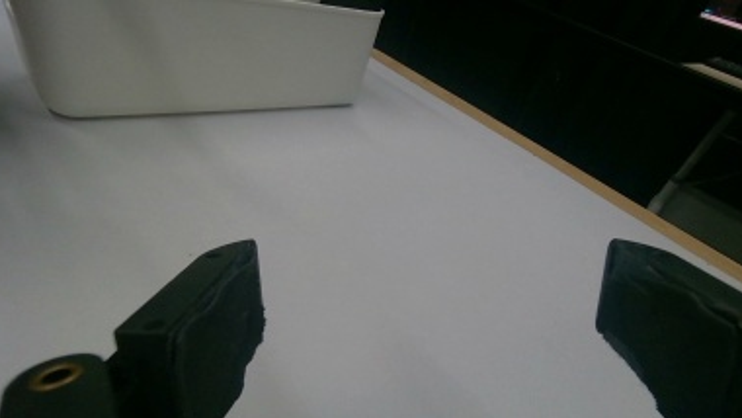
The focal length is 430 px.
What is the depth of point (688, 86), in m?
0.962
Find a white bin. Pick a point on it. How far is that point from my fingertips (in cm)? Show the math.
Where the fingertips would meet: at (425, 259), depth ≈ 11.2 cm
White bin: at (192, 59), depth ≈ 31.1 cm
Ahead = object depth - fingertip depth = 31.1 - 11.2 = 19.9 cm
Right of the fingertips ≈ -15.6 cm
Down from the fingertips ≈ -13.5 cm
Straight-line distance = sqrt(ahead^2 + right^2 + down^2) = sqrt(19.9^2 + (-15.6)^2 + (-13.5)^2) = 28.7 cm
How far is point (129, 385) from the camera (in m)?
0.063
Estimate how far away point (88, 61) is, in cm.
27.1
